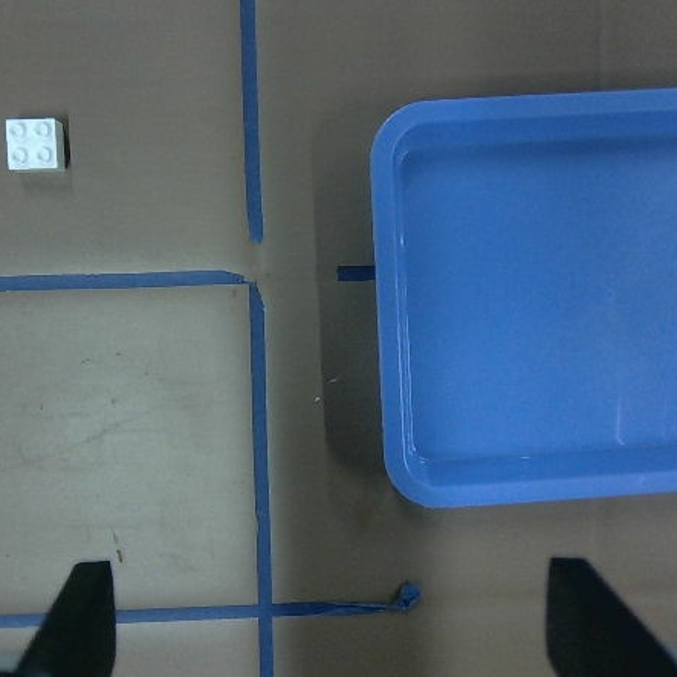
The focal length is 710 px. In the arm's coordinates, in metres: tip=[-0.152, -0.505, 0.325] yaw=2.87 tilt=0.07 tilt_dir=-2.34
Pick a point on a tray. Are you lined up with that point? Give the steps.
Tray: pixel (569, 240)
Spot straight below the gripper: (284, 373)
Error right in the picture ≈ 0.198 m
Error up in the picture ≈ 0.086 m
Picture right, in the arm's axes = (cos(yaw), sin(yaw)) = (cos(2.87), sin(2.87)) = (-0.963, 0.268)
Picture up, in the arm's axes = (-sin(yaw), cos(yaw)) = (-0.268, -0.963)
Move = error right × picture right + error up × picture up = 0.198 × (-0.963, 0.268) + 0.086 × (-0.268, -0.963) = (-0.214, -0.030) m
New position = tip + move = (-0.152, -0.505) + (-0.214, -0.030) = (-0.366, -0.535) m
Length of the move = √((-0.214)² + (-0.030)²) = 0.216 m
Lined up (within 0.02 m)? 0.216 ≥ 0.02, so no
